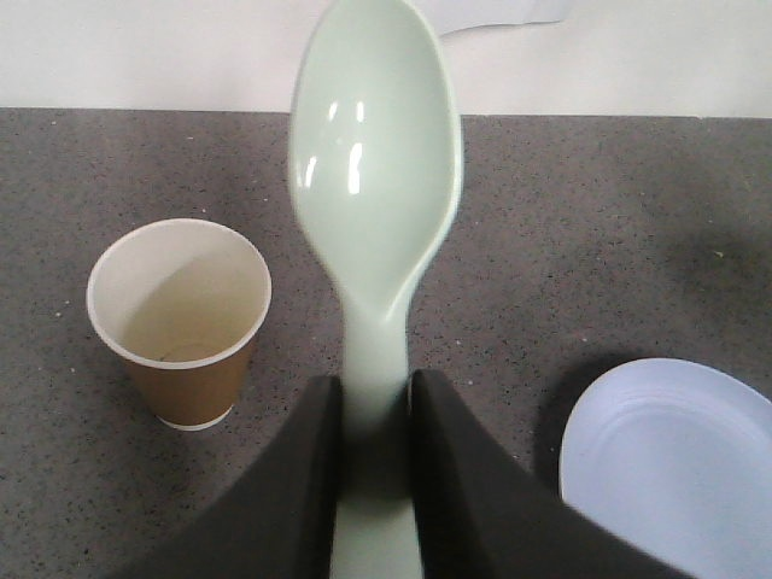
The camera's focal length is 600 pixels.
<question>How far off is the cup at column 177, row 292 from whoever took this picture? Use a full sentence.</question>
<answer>The scene depth at the cup at column 177, row 292 is 0.363 m.</answer>
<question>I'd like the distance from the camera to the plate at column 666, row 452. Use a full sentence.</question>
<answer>The distance from the camera to the plate at column 666, row 452 is 0.436 m.</answer>
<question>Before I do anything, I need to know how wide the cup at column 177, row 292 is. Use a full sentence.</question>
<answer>Width-wise, the cup at column 177, row 292 comes in at 0.084 m.</answer>
